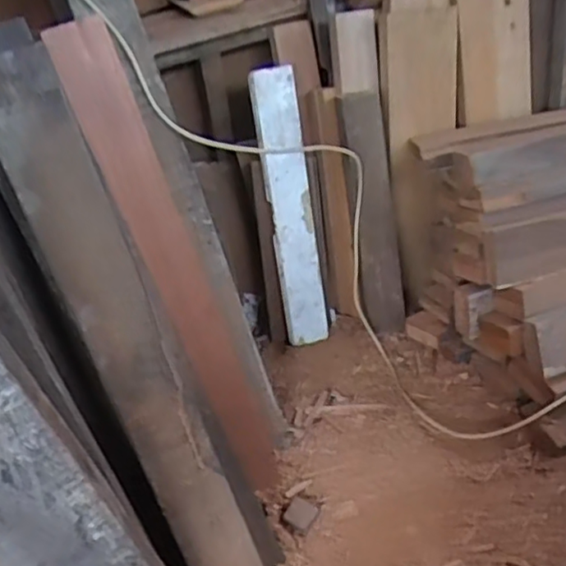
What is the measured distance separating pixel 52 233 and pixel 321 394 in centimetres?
83.3

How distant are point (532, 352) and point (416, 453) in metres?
0.330

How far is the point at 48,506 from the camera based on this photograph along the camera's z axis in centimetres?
76.8

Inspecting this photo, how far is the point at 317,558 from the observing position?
4.013 ft

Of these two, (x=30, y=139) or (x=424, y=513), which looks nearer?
(x=30, y=139)

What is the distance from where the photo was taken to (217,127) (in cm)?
149.9

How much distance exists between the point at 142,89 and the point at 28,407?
0.604m

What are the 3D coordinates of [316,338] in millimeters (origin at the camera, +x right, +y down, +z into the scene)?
(90, 149, 1672)

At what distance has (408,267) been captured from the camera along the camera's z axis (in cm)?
159.6

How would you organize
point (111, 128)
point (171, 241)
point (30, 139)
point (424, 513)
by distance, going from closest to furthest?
point (30, 139) < point (111, 128) < point (171, 241) < point (424, 513)

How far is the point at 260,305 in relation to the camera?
168.3 cm

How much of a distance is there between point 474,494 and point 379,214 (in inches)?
25.57

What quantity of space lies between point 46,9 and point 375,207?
0.786 meters

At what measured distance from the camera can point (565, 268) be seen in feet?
4.535

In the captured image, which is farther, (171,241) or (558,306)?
(558,306)

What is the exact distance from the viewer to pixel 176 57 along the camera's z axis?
143.5 cm

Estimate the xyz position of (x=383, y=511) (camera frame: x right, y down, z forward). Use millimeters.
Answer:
(208, 473, 1300)

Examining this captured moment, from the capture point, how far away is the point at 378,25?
1274mm

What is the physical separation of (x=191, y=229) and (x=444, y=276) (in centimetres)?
66.5

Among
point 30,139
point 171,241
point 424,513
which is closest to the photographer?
point 30,139

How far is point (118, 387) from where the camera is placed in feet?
3.126

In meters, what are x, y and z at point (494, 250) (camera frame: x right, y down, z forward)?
(0.467, -0.071, 1.385)
